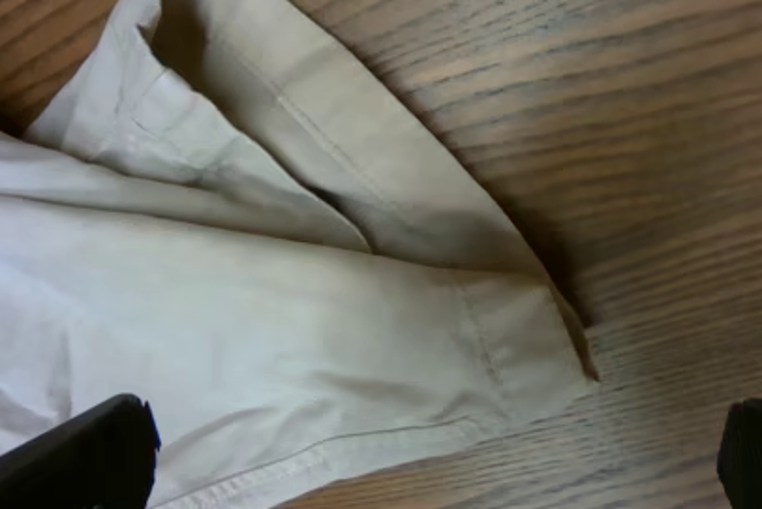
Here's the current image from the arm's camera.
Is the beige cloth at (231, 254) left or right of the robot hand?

left

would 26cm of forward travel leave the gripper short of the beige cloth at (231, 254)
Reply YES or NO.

NO

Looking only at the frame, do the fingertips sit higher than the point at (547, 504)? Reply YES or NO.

YES

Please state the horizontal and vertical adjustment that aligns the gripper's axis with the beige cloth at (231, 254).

left 7.5cm, then down 3.6cm

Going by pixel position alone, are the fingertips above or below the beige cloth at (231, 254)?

below

